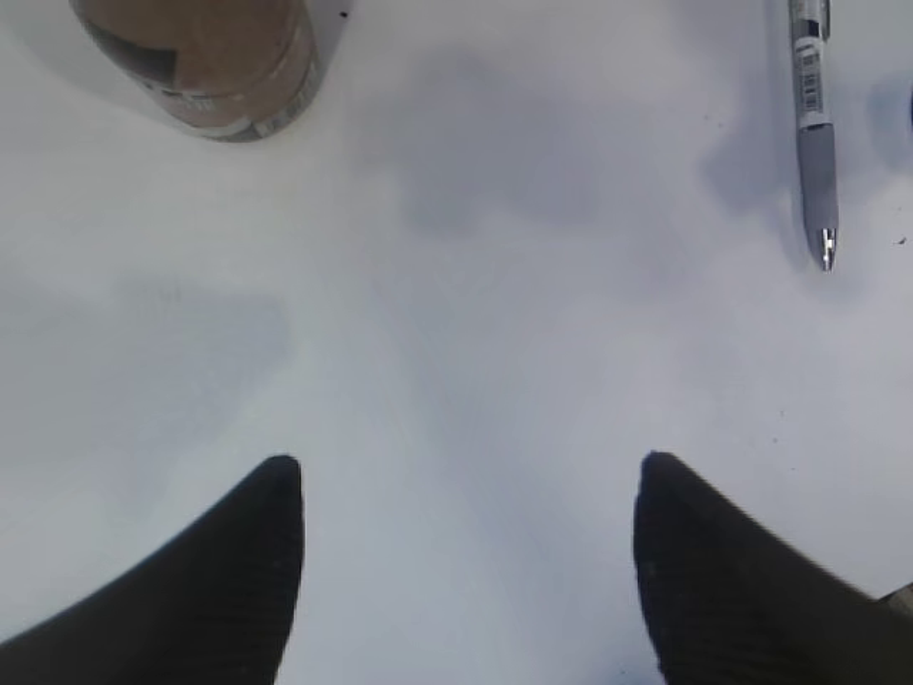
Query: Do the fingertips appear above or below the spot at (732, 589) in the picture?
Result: In the picture, the fingertips are above the spot at (732, 589).
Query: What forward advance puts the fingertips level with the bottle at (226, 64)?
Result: That'd be 94 millimetres.
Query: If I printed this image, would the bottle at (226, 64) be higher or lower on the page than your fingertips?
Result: The bottle at (226, 64) is higher in the image.
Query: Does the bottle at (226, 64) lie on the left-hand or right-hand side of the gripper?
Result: Left, that's it.
